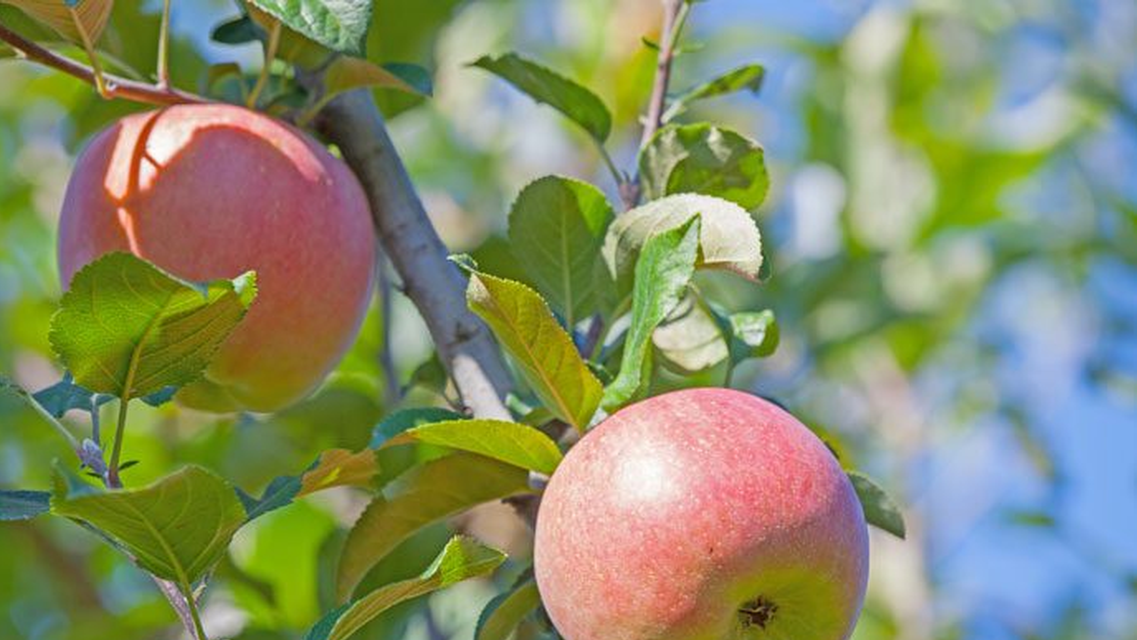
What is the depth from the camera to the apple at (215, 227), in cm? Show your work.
Edges: (86, 145), (356, 338)
Actual span across the view ≈ 7.5 cm
Apparent span = √((356 - 86)² + (338 - 145)²) = 332 px
Focal length ≈ 5500 px
Depth = focal length × actual span / apparent span = 5500 × 7.5 / 332 = 124.2 cm
